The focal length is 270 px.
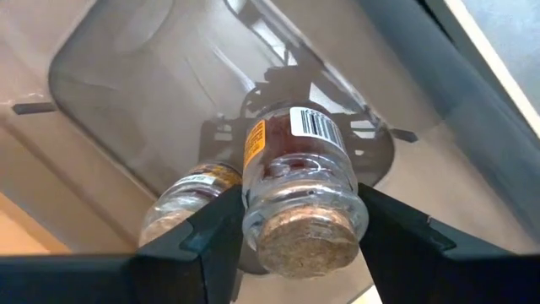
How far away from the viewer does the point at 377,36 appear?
14.2 cm

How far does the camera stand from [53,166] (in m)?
0.163

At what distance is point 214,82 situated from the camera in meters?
0.151

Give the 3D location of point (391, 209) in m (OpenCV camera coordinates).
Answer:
(0.036, 0.017, 0.080)

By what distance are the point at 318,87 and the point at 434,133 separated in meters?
0.070

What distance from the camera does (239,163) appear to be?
159 millimetres

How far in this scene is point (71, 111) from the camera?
157 mm

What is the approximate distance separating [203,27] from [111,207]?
0.394 feet

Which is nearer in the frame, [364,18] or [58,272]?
[58,272]

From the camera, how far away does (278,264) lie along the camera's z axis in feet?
0.276

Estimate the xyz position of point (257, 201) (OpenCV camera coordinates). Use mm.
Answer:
(-4, 15, 85)

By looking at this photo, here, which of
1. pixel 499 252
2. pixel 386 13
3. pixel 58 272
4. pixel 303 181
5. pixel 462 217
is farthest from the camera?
pixel 462 217

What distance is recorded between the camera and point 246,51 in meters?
0.147

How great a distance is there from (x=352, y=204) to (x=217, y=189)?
67mm

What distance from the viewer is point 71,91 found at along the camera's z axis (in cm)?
15.5

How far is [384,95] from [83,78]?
0.168m

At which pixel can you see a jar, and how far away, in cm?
(182, 207), 11.5 cm

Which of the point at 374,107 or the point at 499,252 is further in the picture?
the point at 374,107
